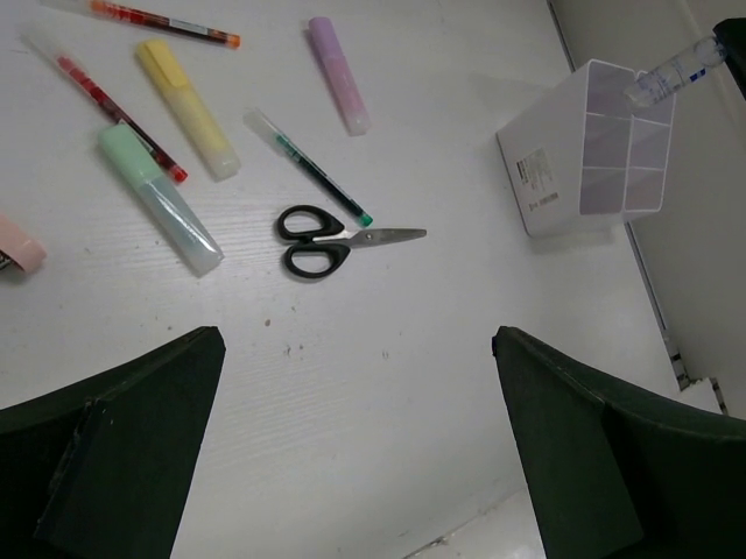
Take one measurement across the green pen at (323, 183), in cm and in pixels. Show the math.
True span ≈ 14.3 cm
Edges: (248, 113), (368, 226)
Apparent span = sqrt((368 - 248)^2 + (226 - 113)^2) = 165 px
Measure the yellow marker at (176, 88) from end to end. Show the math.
True span ≈ 11.7 cm
Edges: (146, 41), (231, 175)
Apparent span = sqrt((231 - 146)^2 + (175 - 41)^2) = 159 px
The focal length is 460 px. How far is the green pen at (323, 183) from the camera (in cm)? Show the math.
Depth = focal length * true span / apparent span = 460 * 14.3 / 165 = 39.9 cm
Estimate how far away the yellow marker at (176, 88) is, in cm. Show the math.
Depth = focal length * true span / apparent span = 460 * 11.7 / 159 = 33.8 cm
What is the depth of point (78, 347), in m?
0.285
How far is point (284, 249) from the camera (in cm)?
37.6
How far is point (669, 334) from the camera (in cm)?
70.4
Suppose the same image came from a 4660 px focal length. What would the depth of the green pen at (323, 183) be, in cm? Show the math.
Depth = focal length * true span / apparent span = 4660 * 14.3 / 165 = 403.9 cm
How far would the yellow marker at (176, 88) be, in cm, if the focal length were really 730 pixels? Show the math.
Depth = focal length * true span / apparent span = 730 * 11.7 / 159 = 53.7 cm
